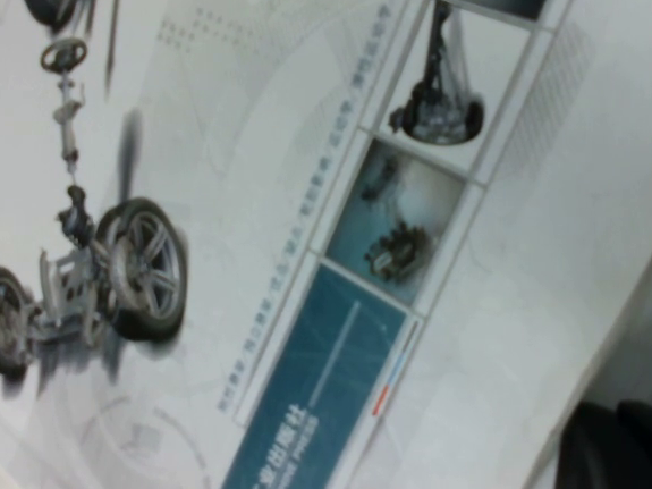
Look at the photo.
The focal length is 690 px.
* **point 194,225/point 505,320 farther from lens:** point 194,225
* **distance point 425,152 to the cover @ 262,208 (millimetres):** 39
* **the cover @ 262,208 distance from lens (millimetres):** 150
